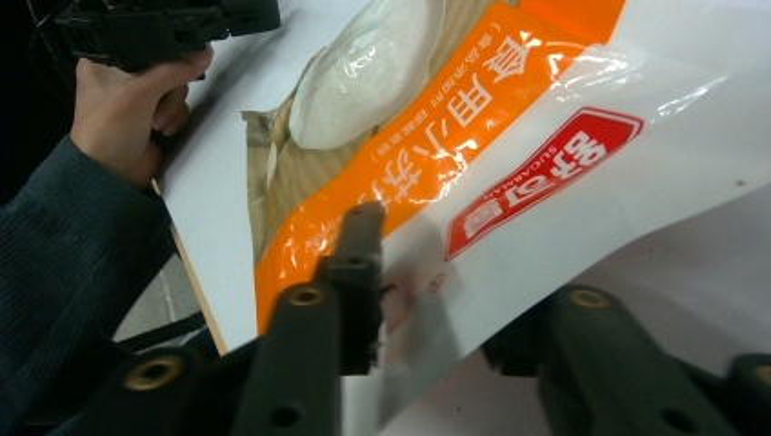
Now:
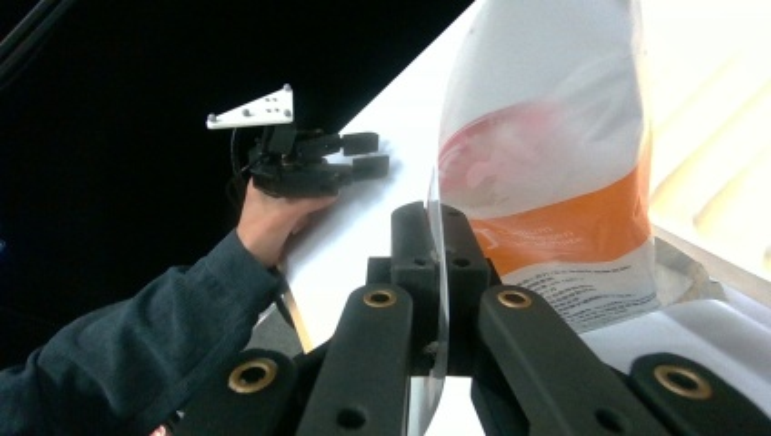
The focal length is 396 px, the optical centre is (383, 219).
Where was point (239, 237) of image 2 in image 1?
[73, 141]
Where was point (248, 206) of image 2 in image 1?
[81, 95]
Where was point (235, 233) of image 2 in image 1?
[68, 138]
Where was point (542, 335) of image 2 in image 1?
on the gripper
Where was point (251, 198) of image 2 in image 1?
[84, 84]
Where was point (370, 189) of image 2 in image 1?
[261, 55]
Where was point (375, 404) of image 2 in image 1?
on the gripper
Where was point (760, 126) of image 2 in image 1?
out of view
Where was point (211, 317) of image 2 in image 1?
[50, 264]
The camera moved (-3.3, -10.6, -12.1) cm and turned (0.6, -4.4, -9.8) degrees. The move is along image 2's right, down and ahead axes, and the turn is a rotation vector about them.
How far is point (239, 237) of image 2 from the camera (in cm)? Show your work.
In image 1: (73, 141)
Lens distortion: small
Corrected for the turn = (73, 141) rotated by (-0.6, 4.4, 9.8) degrees = (136, 103)
Disparity in y = 103 - 237 = -134 px
Pixels from centre = 103 - 219 = -116 px
Depth = (focal length × move down - pixels from centre × move ahead) / disparity = (396 × (-10.6) - (-116) × (-12.1)) / (-134) = (-4197.6 - 1403.6) / (-134) = -5601.2 / (-134) = 41.8 cm
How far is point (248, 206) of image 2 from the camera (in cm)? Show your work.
In image 1: (81, 95)
Lens distortion: small
Corrected for the turn = (81, 95) rotated by (-0.6, 4.4, 9.8) degrees = (151, 61)
Disparity in y = 61 - 206 = -145 px
Pixels from centre = 61 - 219 = -158 px
Depth = (focal length × move down - pixels from centre × move ahead) / disparity = (396 × (-10.6) - (-158) × (-12.1)) / (-145) = (-4197.6 - 1911.8) / (-145) = -6109.4 / (-145) = 42.1 cm
